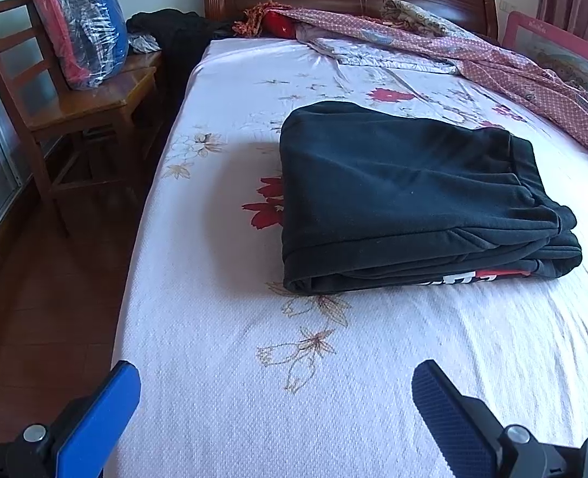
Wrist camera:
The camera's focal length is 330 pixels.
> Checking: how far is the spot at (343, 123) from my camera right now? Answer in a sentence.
Seen from the camera, the spot at (343, 123) lies at a depth of 32.4 cm.
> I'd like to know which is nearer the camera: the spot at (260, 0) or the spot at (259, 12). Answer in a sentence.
Of the spot at (260, 0) and the spot at (259, 12), the one in front from the camera's view is the spot at (259, 12).
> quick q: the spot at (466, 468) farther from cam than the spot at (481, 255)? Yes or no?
No.
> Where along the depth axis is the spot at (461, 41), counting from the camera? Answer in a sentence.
The camera depth at the spot at (461, 41) is 100.0 cm.
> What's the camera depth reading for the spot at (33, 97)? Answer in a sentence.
The depth of the spot at (33, 97) is 96.4 cm.
